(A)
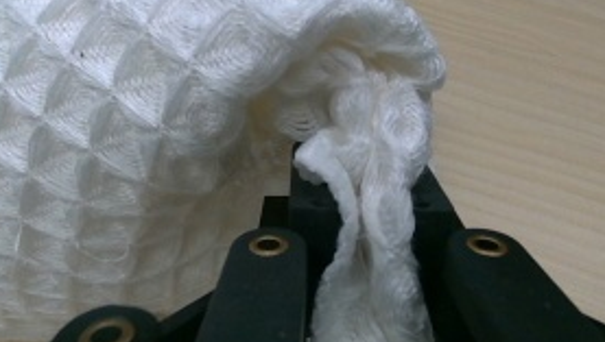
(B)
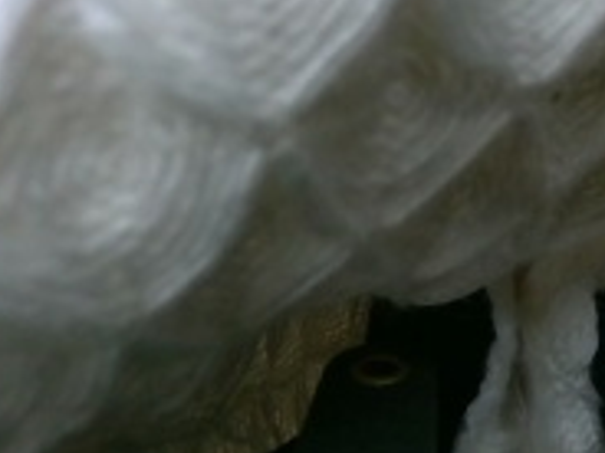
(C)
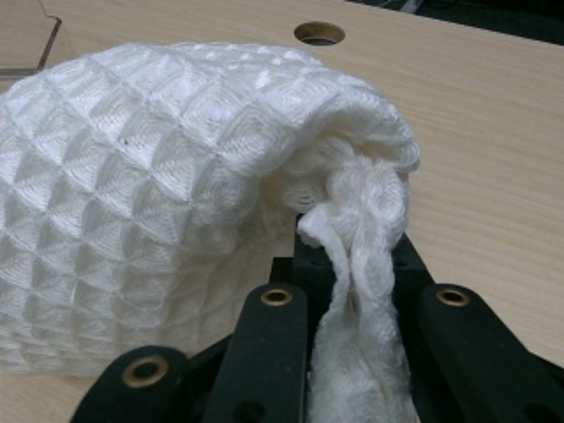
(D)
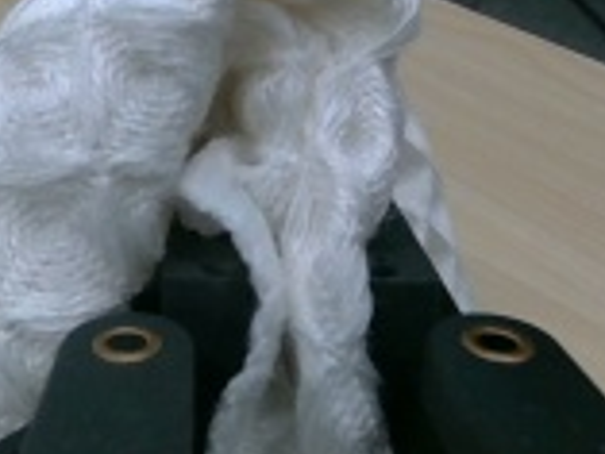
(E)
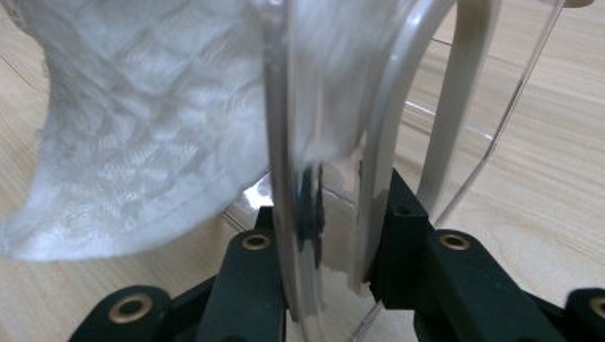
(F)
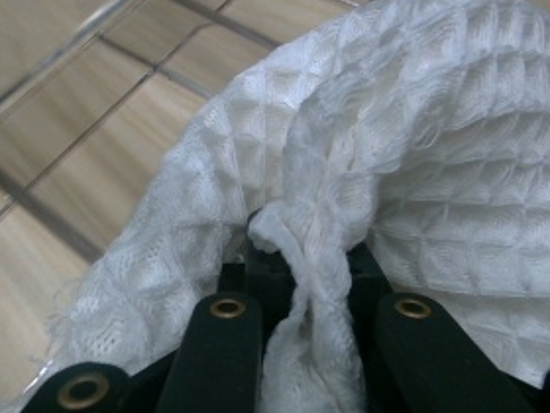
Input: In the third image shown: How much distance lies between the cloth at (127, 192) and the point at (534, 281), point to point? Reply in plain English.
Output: They're about 0.209 meters apart.
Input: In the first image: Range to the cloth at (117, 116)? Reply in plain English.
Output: About 0.078 meters.
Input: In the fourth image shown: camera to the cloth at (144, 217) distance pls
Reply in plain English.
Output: 0.084 meters or so.
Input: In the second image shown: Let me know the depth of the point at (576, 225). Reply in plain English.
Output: The depth is 0.068 meters.
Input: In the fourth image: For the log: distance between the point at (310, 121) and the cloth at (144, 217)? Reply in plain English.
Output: Somewhere around 0.021 meters.
